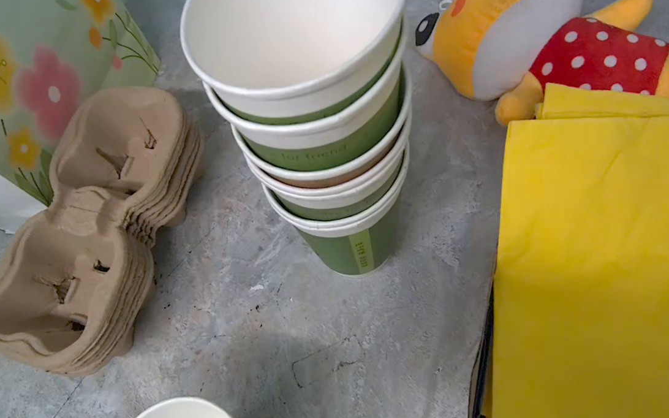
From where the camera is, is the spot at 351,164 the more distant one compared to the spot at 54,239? No.
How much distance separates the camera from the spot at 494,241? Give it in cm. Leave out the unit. 32.1
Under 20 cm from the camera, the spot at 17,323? No.
